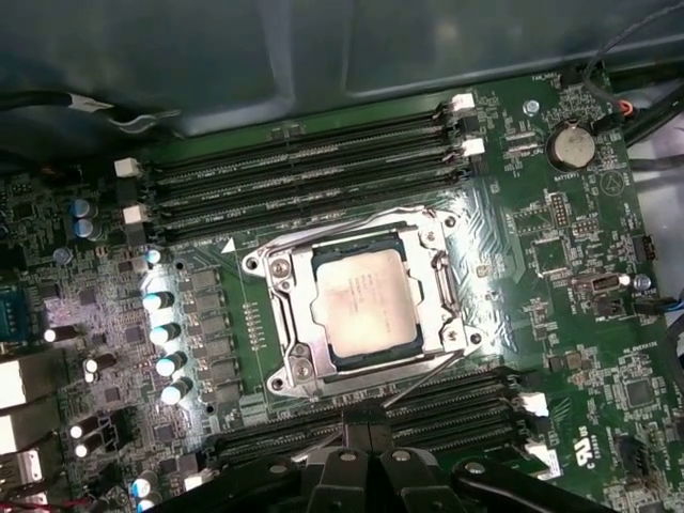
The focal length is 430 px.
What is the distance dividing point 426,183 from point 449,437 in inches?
4.60

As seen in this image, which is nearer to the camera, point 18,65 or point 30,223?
point 18,65

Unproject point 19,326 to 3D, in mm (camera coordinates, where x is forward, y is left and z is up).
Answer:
(183, 140, -29)

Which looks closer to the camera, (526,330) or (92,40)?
(92,40)

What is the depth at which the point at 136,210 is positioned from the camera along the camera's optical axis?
6.79 inches

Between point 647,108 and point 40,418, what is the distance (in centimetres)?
32.3

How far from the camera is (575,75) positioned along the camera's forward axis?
0.660 ft

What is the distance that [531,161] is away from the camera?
204mm

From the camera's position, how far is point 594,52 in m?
0.20

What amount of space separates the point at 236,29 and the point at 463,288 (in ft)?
0.46

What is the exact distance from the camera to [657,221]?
0.22 m

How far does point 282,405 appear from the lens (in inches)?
7.55

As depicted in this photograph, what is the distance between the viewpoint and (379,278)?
0.19 meters

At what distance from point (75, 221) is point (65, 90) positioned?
64mm

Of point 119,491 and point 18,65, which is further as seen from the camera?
point 119,491

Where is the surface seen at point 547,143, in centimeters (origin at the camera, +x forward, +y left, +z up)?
(20.4, -10.1, 5.7)

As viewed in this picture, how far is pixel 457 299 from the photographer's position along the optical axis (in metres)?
0.19
